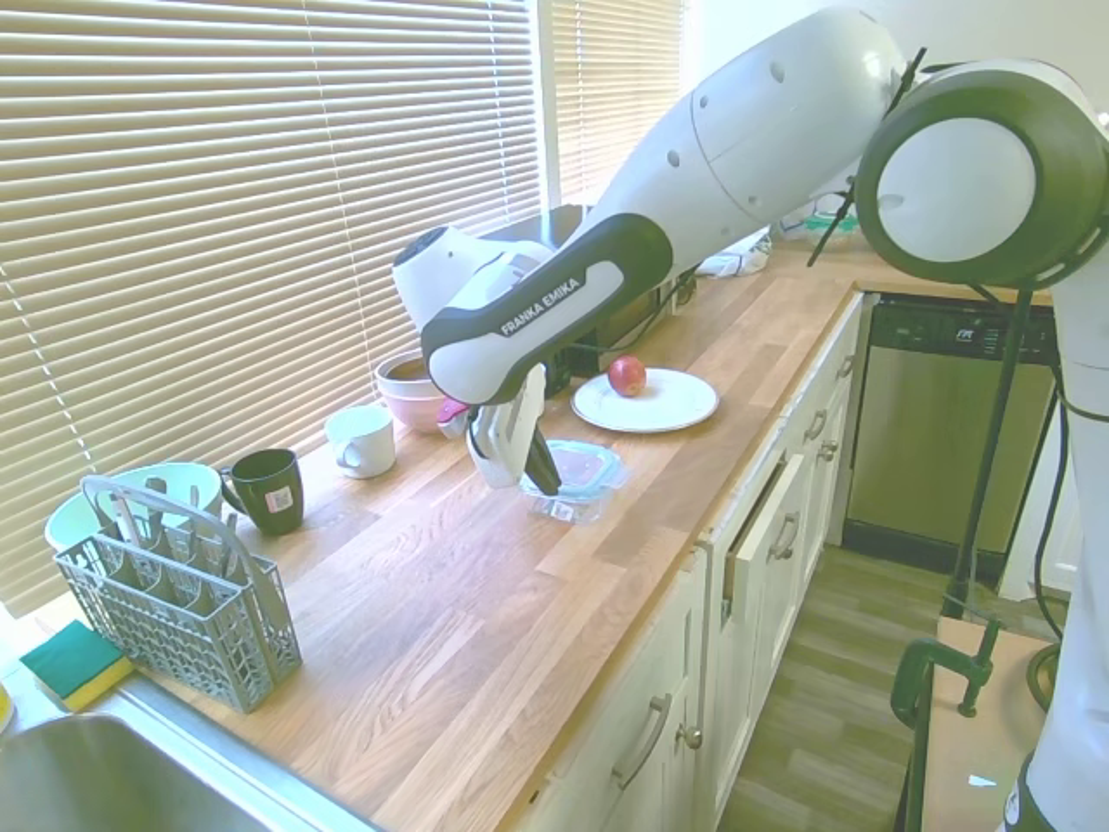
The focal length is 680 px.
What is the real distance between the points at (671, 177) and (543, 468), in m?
0.438
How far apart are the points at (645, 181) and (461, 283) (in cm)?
24.7
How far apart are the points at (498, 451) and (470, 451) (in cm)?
3.0
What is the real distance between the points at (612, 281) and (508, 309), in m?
0.088
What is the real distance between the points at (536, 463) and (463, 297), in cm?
27.9
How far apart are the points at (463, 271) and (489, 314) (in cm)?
12.7
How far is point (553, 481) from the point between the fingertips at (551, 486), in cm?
2.1
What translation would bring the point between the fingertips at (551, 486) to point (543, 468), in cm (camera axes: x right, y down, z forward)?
-1.0, -2.5, -3.8
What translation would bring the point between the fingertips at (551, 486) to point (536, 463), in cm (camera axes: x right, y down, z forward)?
-1.9, -3.2, -4.5
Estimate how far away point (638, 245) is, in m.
0.469
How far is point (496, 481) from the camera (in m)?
0.726
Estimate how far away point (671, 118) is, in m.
0.466
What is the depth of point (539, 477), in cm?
83.9
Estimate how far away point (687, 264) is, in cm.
49.3
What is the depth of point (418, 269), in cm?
64.7
